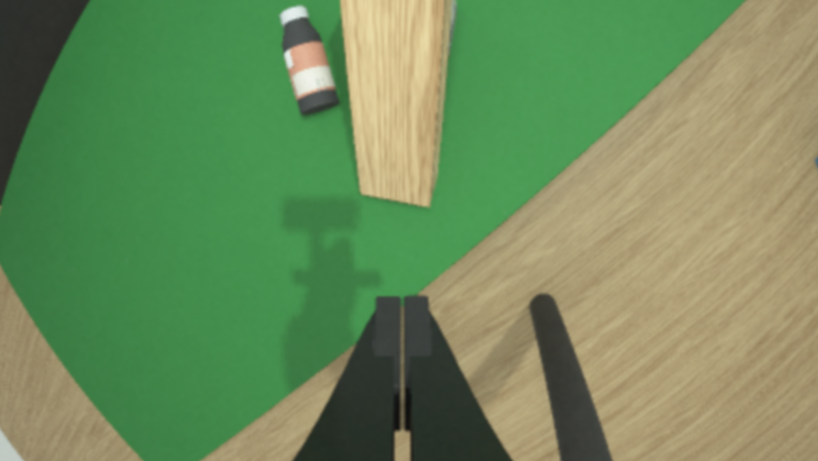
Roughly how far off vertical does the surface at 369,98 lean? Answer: 49°
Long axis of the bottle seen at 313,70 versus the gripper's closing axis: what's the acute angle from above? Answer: 74°
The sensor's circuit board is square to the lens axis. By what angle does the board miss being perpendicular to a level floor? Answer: 74°
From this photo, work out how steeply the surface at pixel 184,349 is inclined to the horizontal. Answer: 0°
